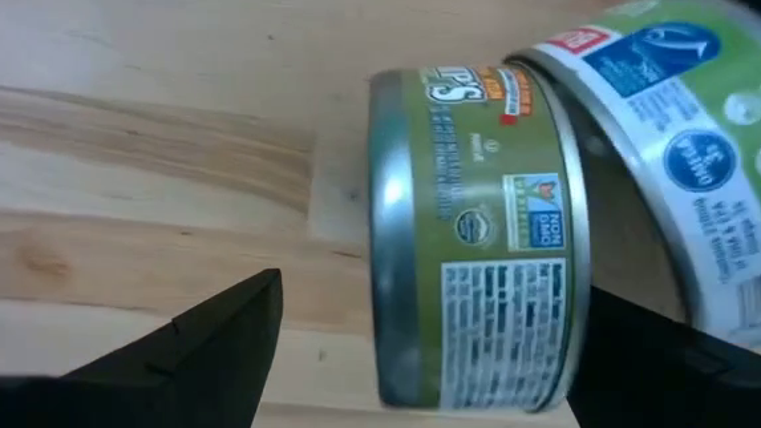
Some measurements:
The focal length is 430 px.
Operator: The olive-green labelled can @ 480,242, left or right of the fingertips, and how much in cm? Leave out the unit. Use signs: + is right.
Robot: +0.8
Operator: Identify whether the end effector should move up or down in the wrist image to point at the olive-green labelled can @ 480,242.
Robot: up
